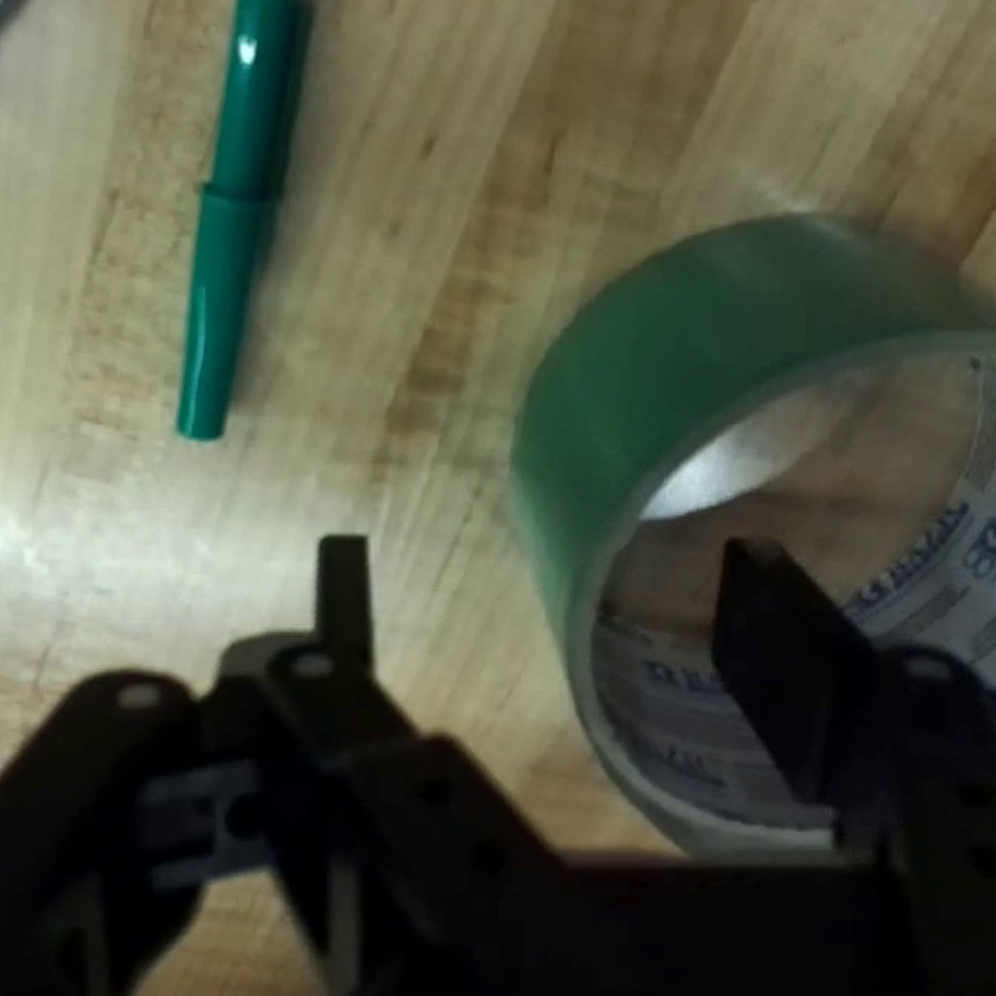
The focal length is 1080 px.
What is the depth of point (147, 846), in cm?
11.0
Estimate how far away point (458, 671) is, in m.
0.209
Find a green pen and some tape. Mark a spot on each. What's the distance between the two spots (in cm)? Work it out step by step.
Green pen: at (274, 15), depth ≈ 14.7 cm
Tape: at (930, 488), depth ≈ 19.1 cm
Offset across the image ≈ 12.9 cm
Depth offset = 19.1 − 14.7 = 4.4 cm
Distance = √(offset across the image² + depth offset²) = √(12.9² + 4.4²) = 13.6 cm
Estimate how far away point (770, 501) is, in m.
0.191
